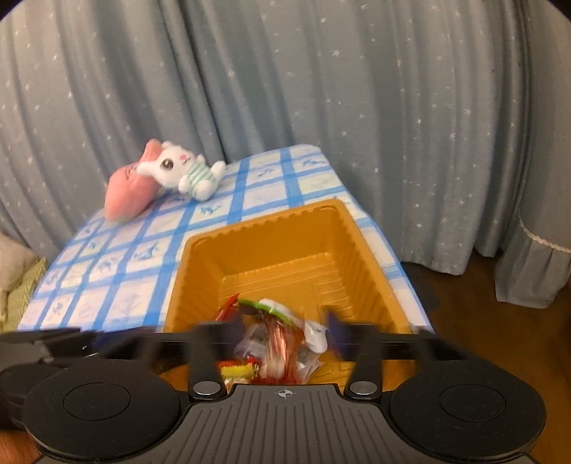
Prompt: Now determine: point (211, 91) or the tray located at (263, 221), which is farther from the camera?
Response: Point (211, 91), it's more distant.

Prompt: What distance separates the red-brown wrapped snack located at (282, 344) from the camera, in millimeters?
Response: The red-brown wrapped snack located at (282, 344) sits about 219mm away.

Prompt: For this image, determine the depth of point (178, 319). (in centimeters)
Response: Approximately 24.1cm.

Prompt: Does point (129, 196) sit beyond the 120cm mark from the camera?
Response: No

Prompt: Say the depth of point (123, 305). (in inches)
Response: Point (123, 305) sits about 14.3in away.

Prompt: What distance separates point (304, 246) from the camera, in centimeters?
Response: That's 34.7cm.

